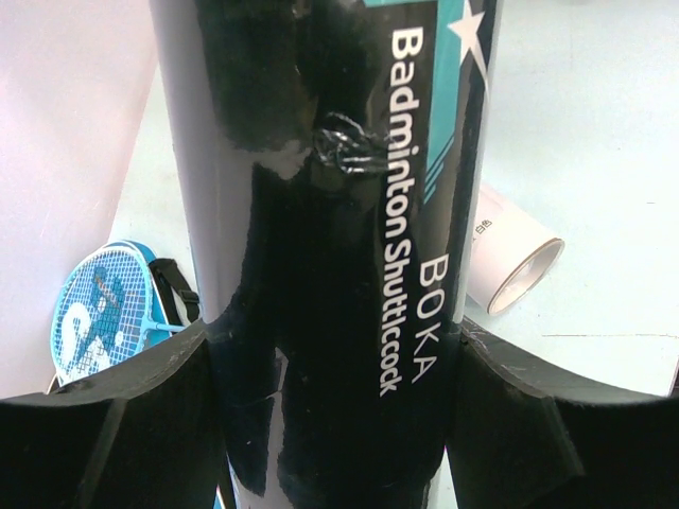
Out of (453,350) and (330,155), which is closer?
(330,155)

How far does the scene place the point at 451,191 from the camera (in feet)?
0.255

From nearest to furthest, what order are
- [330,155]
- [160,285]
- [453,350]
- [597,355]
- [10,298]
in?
[330,155] < [453,350] < [597,355] < [160,285] < [10,298]

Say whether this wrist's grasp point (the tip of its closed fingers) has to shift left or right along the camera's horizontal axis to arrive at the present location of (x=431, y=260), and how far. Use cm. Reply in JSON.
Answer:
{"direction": "right", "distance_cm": 1.9}

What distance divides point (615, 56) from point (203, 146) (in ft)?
1.059

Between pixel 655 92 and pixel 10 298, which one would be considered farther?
pixel 10 298

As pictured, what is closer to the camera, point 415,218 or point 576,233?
point 415,218

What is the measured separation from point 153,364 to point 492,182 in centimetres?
29.0

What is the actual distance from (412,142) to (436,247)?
0.021 metres

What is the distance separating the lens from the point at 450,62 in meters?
0.067

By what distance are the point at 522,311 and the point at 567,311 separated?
0.093ft

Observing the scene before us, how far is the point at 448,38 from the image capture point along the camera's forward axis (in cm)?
6.5

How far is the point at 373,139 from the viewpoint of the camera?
6.7 cm

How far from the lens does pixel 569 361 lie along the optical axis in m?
0.273

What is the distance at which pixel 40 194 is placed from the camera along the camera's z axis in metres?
0.577

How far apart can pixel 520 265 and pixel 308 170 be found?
20.4 cm

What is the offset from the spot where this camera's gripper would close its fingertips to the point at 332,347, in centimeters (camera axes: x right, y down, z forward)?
(0.0, 0.0, -6.9)

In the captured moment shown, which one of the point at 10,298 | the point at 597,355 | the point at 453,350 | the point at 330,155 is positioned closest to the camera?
the point at 330,155

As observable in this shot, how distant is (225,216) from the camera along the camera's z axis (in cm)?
7.8

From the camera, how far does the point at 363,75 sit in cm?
6.3

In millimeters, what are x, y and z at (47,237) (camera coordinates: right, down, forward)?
(-431, -30, 598)

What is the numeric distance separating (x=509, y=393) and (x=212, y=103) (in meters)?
0.069

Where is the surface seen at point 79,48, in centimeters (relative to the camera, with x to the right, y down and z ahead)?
(-36.7, -29.1, 56.9)

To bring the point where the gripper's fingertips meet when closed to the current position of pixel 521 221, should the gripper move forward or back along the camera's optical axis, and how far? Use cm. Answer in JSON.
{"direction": "forward", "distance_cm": 10.3}

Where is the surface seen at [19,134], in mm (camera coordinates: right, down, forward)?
(-428, -163, 542)

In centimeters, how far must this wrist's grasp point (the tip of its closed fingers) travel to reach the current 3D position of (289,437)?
6.4

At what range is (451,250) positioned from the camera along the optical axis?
84mm
